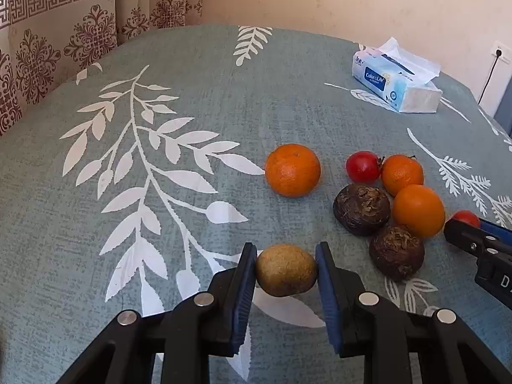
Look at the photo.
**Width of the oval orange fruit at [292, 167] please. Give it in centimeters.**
about 3.8 centimeters

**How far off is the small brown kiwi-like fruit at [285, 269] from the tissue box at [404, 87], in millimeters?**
about 295 millimeters

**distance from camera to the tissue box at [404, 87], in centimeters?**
about 29.5 centimeters

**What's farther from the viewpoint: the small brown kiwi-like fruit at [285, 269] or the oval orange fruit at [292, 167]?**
the oval orange fruit

